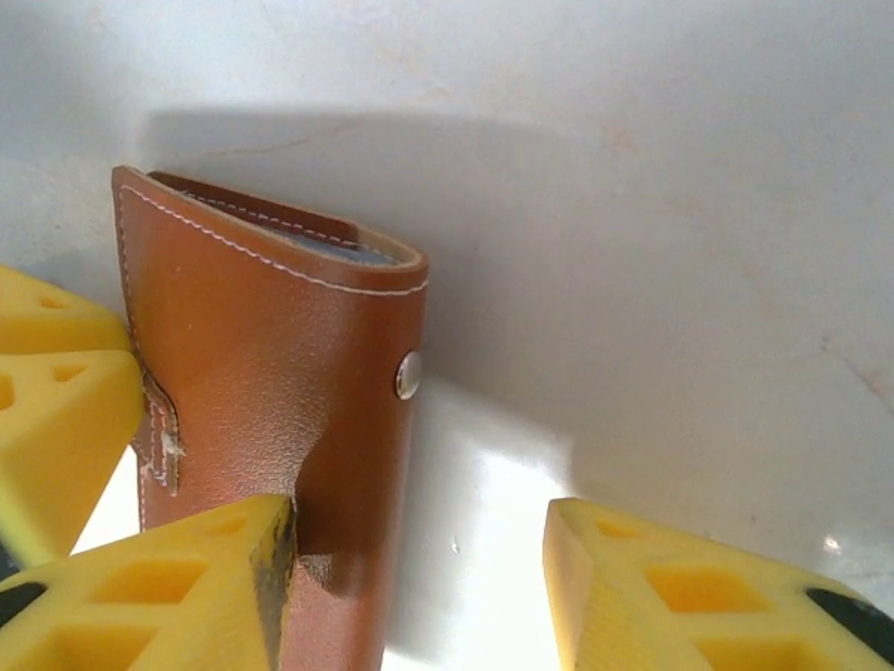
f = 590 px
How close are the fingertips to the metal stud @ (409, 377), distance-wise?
The gap is 0.026 m.
